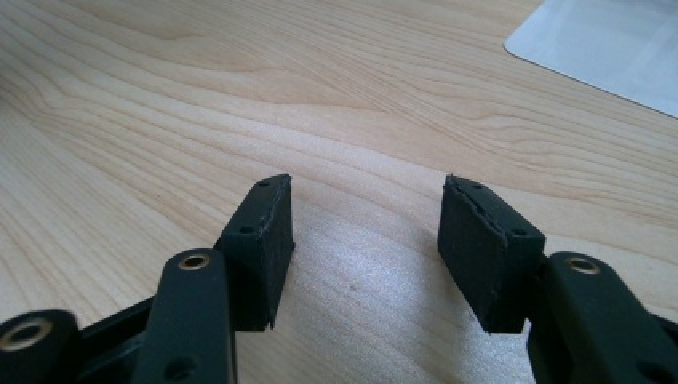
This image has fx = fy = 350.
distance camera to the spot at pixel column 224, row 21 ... 7.3 inches
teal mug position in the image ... no teal mug in view
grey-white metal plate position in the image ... column 608, row 40
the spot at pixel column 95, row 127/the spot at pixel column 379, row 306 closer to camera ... the spot at pixel column 379, row 306
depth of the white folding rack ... no white folding rack in this image
